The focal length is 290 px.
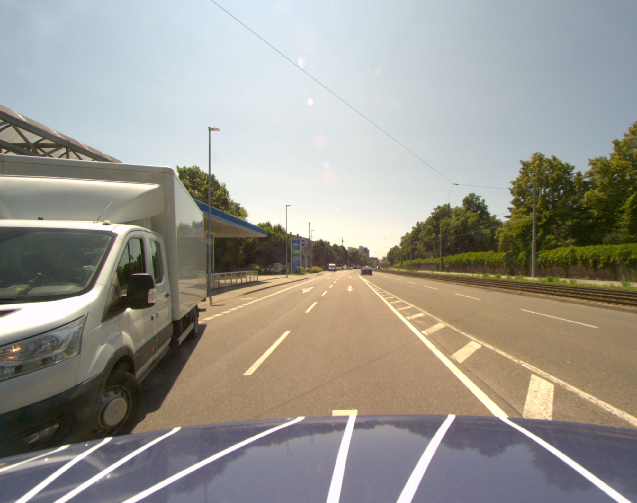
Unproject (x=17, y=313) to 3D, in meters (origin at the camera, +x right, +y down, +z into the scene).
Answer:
(-2.34, 0.51, 2.59)

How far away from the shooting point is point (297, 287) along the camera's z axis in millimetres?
24284

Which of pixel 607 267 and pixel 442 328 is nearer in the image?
pixel 442 328

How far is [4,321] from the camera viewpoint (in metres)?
2.56

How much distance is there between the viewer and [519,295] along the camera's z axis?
13.9 meters

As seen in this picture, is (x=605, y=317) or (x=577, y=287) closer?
(x=605, y=317)

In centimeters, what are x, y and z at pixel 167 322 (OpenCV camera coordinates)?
(-236, 116, 496)

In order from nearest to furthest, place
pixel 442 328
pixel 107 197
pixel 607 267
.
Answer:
pixel 107 197, pixel 442 328, pixel 607 267

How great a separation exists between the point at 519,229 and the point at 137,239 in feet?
125

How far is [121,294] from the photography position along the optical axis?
2932 millimetres

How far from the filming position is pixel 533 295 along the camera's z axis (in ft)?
45.4

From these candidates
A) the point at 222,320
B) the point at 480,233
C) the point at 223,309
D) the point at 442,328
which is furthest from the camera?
the point at 480,233

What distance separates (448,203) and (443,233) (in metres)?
12.7

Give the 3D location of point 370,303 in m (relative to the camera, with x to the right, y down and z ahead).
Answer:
(2.31, 2.28, 12.37)

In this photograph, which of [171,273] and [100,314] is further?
[171,273]

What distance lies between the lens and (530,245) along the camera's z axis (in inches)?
1213

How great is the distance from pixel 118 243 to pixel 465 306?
35.0 ft

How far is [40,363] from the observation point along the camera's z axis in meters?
2.19

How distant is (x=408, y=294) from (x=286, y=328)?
9287 millimetres

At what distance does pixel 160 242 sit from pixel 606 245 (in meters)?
32.7

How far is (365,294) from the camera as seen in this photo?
16.6m

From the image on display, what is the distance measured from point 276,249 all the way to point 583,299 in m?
55.1

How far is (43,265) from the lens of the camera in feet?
15.0
